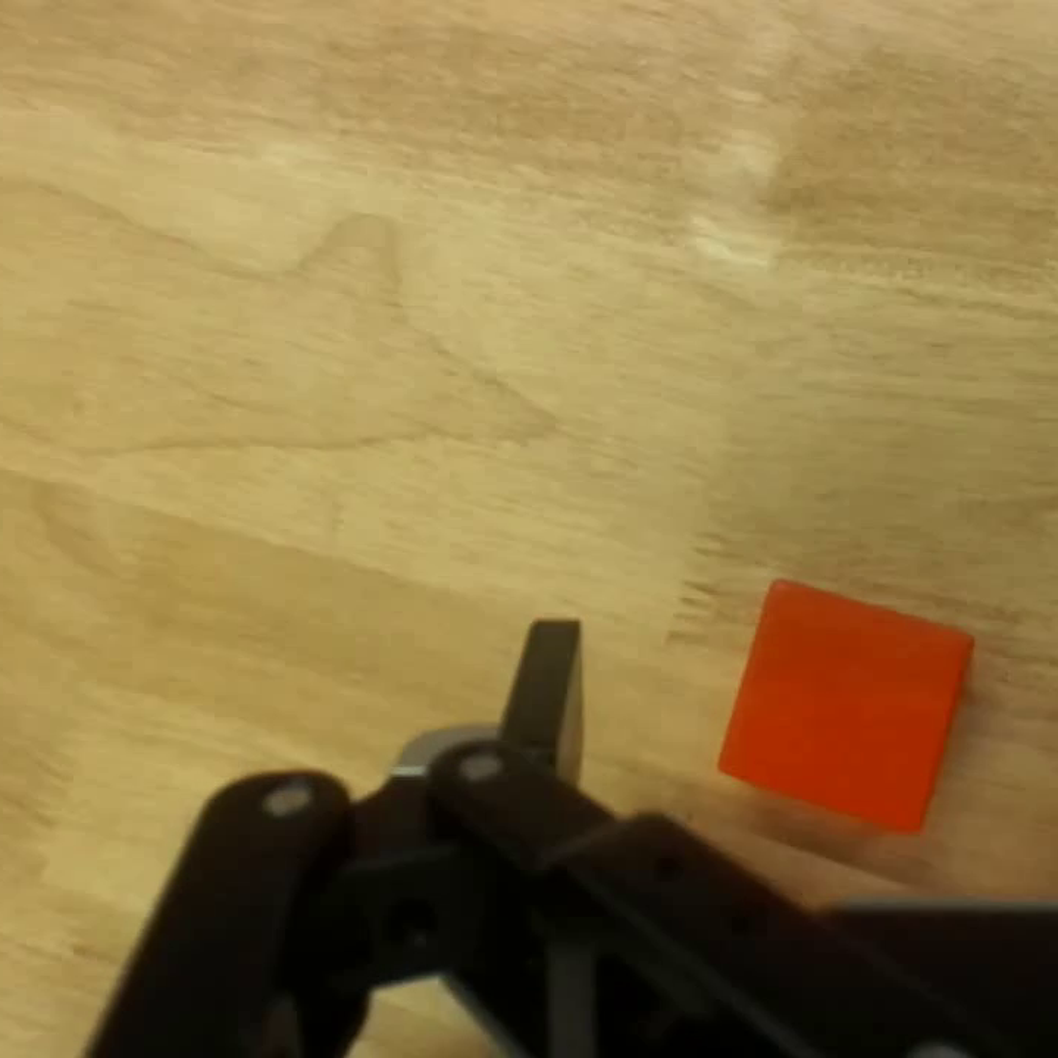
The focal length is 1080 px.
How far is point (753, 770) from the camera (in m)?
0.17
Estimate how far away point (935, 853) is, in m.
0.19
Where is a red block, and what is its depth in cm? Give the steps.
Pixel: (848, 707)
Edge pixels: (743, 677), (948, 739)
Apparent span = sqrt((948 - 743)**2 + (739 - 677)**2) = 214 px
Real span ~ 3.3 cm
Depth = focal length * real span / apparent span = 1080 * 3.3 / 214 = 16.7 cm
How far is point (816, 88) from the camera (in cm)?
21.4
